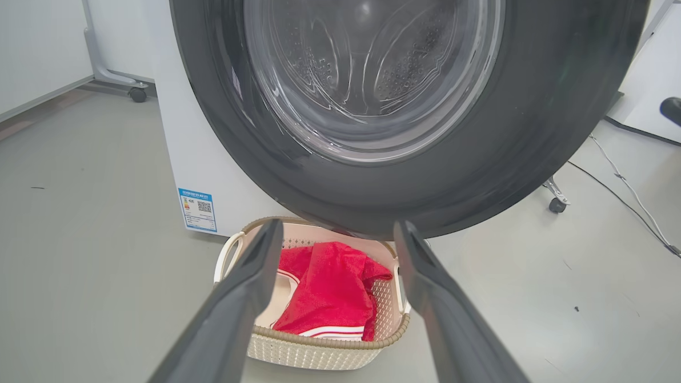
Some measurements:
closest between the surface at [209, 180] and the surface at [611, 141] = The surface at [209, 180].
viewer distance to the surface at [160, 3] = 36.8 cm.
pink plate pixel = No pink plate in view.
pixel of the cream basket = [321, 355]
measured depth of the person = Person not visible.
